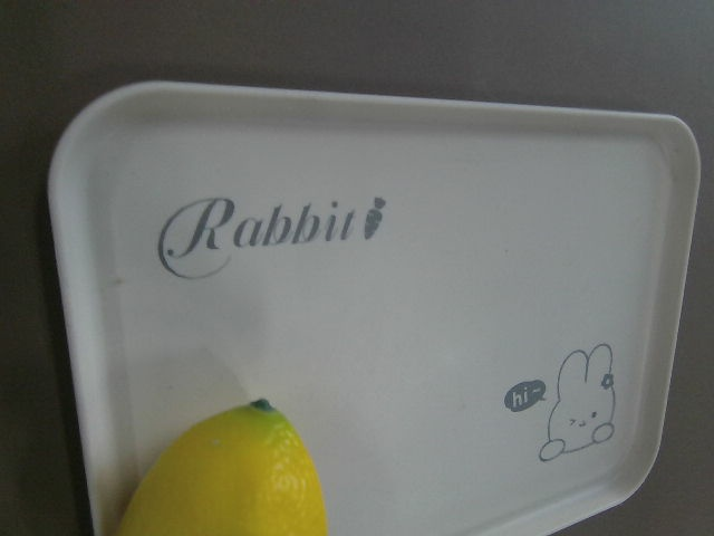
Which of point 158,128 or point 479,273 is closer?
point 158,128

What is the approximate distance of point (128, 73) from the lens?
0.533ft

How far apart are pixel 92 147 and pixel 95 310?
5.2cm

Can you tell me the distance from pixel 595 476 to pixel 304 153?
26.6 cm

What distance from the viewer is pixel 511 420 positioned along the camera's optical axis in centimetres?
27.2

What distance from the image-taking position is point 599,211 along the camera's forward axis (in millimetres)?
271

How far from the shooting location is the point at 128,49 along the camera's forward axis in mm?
161

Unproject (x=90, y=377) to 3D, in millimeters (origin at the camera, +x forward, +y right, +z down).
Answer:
(170, -87, 35)

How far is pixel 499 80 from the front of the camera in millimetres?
226

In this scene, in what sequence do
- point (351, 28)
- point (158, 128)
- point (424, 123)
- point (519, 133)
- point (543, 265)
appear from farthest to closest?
point (543, 265) > point (519, 133) > point (424, 123) > point (351, 28) > point (158, 128)

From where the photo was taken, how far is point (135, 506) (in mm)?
162

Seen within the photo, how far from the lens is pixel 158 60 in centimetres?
16.5

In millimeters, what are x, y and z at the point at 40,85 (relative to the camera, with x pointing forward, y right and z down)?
(153, -94, -55)

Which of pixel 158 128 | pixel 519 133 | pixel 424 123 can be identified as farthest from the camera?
pixel 519 133

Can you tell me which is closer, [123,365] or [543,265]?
[123,365]

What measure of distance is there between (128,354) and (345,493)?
4.55 inches

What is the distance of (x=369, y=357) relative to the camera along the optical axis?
224 mm

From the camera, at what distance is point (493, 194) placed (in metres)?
0.237

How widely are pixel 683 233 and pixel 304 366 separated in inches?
9.44

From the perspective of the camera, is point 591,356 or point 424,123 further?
point 591,356

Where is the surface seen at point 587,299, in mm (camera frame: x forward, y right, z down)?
(280, 124, 16)

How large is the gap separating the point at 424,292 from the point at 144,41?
14.3 cm

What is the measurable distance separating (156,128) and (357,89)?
0.075 meters
